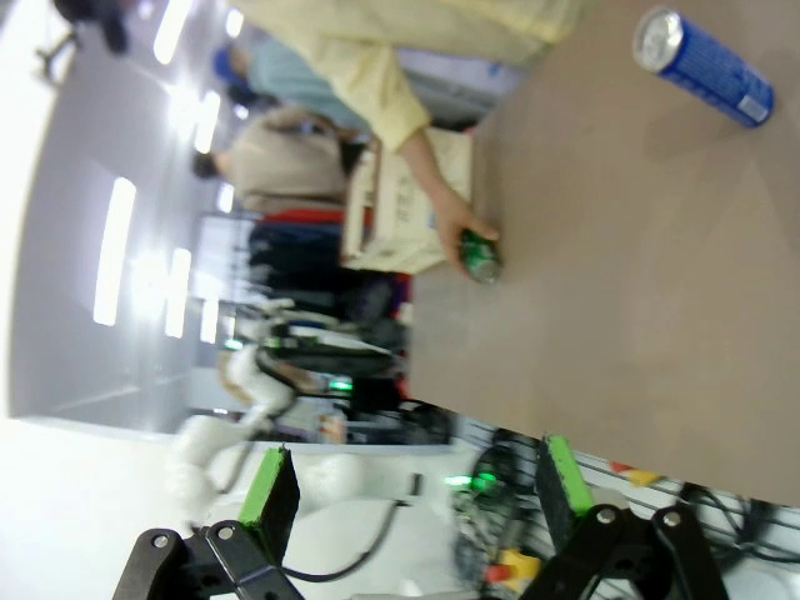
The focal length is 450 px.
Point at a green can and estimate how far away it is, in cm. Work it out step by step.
Location: (479, 253)
Endpoints: (481, 236), (481, 281)
Apparent size = 281 - 236 = 45 px
Real size ≈ 7.8 cm
Depth = focal length × real size / apparent size = 450 × 7.8 / 45 = 78.0 cm
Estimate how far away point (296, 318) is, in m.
2.103
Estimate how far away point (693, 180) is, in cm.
36.1
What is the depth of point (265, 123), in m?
2.447
